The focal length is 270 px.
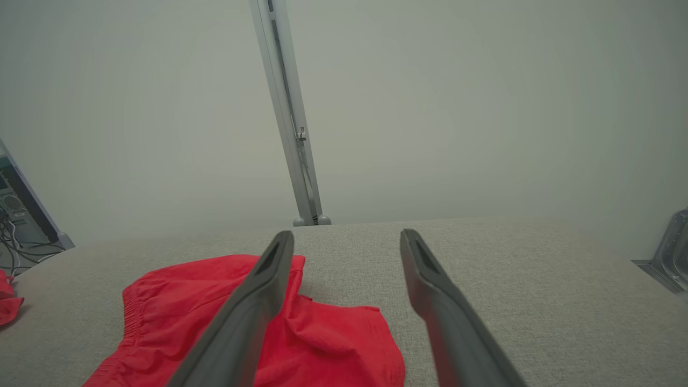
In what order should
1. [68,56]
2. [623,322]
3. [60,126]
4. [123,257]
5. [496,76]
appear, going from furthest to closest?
1. [60,126]
2. [68,56]
3. [496,76]
4. [123,257]
5. [623,322]

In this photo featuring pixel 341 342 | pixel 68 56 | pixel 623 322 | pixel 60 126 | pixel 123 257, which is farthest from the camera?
pixel 60 126

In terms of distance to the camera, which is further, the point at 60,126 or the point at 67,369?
the point at 60,126

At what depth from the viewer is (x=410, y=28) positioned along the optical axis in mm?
560

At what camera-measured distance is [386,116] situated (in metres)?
0.65

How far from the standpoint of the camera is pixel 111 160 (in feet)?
2.61

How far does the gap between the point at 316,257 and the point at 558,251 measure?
1.121 ft

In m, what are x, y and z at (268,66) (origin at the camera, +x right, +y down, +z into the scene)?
(-0.182, -0.352, 0.632)

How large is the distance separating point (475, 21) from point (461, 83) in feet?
0.38

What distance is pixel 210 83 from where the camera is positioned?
0.66 metres

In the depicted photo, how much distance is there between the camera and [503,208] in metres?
0.71

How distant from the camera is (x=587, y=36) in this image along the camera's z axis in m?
0.51

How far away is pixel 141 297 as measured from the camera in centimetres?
30.2

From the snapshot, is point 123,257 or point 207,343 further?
point 123,257

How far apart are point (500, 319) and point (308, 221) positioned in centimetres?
61.8

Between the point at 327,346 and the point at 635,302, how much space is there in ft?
1.08

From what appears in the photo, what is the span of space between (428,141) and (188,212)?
2.480 feet

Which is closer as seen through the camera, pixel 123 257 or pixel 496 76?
pixel 123 257

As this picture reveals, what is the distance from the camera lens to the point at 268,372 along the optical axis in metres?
0.22

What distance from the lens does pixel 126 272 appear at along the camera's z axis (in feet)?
1.38

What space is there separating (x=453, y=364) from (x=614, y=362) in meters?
0.28

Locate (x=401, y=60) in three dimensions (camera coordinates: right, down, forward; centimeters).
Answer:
(12.7, -34.2, 59.1)

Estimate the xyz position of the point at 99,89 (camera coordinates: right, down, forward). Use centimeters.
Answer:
(-67.1, -33.7, 69.8)
